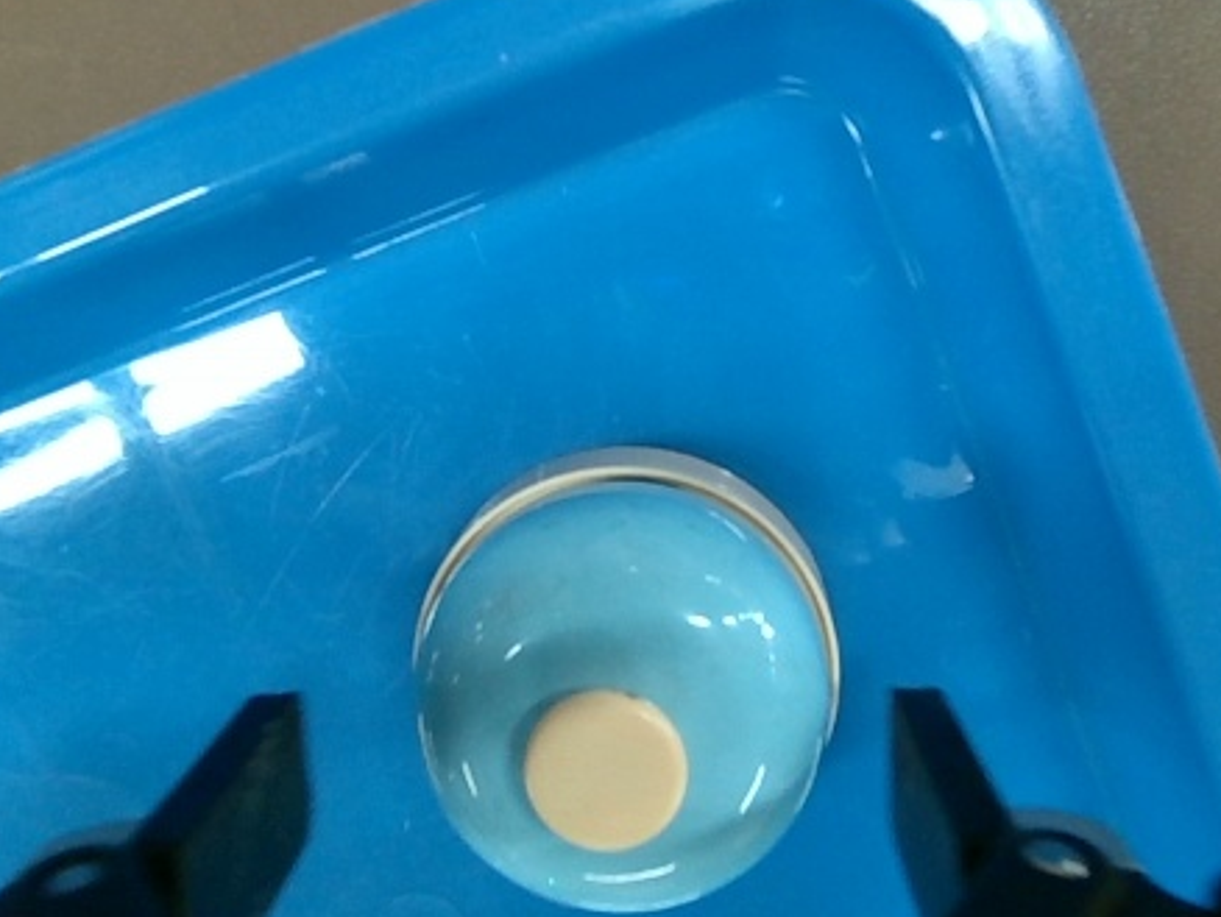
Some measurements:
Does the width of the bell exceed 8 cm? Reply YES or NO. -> NO
